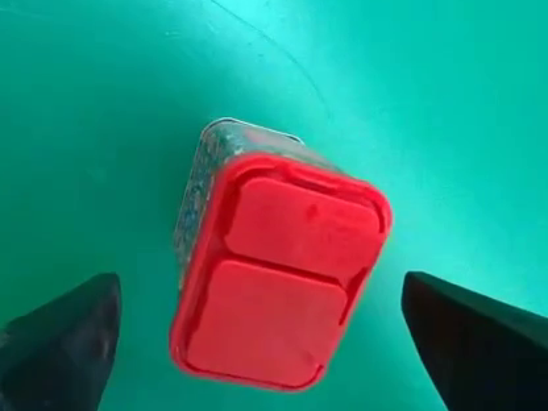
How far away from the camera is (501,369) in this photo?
0.081 metres

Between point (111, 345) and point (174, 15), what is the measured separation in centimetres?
13.2

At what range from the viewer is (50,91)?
0.553 ft

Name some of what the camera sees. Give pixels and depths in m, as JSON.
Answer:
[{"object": "red-lidded paprika tin", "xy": [277, 272], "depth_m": 0.114}]

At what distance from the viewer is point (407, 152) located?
0.210m

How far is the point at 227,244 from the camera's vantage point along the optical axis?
109 millimetres

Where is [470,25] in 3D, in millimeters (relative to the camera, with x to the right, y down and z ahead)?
(86, -79, 198)

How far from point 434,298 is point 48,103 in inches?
6.38

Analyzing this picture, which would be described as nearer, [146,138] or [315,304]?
[315,304]

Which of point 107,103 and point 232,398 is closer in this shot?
point 107,103

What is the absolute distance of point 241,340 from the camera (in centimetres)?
11.8

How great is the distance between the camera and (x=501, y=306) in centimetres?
8.8

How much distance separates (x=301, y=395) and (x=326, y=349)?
0.138 m

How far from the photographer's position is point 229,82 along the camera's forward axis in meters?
0.183

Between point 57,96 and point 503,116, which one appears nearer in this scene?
point 57,96

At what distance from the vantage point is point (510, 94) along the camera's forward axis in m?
0.212

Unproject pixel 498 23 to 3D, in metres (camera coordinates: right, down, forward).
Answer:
(0.098, -0.081, 0.200)

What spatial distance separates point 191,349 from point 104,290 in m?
0.032
